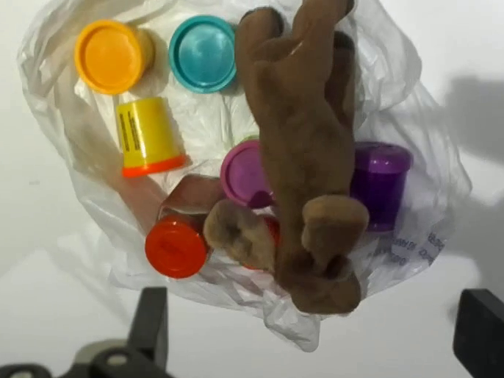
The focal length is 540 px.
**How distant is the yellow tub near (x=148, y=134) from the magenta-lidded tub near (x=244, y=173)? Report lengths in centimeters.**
8.1 cm

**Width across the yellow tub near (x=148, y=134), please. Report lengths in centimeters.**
4.5 cm

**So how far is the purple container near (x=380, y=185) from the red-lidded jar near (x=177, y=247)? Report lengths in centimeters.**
15.7 cm

